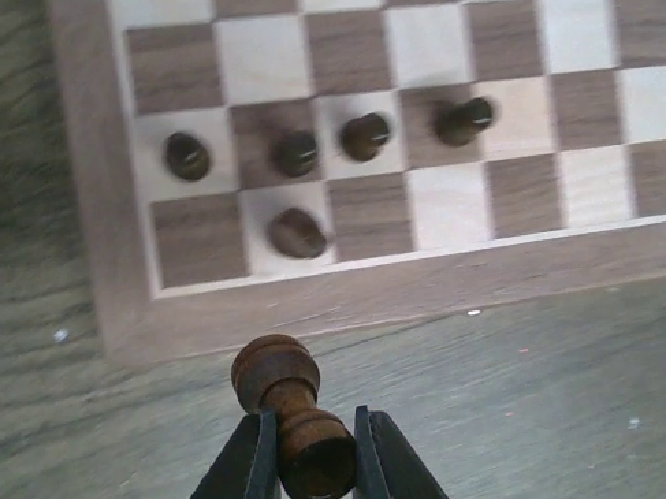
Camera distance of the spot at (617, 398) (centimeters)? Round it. Roughly 25 cm.
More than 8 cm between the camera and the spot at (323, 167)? Yes.
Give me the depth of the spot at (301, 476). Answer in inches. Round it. 3 in from the camera.
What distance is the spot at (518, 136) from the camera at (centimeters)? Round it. The spot at (518, 136) sits about 21 cm away.
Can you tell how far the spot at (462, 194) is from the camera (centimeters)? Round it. Maybe 20 cm.
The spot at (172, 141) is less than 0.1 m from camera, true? No.
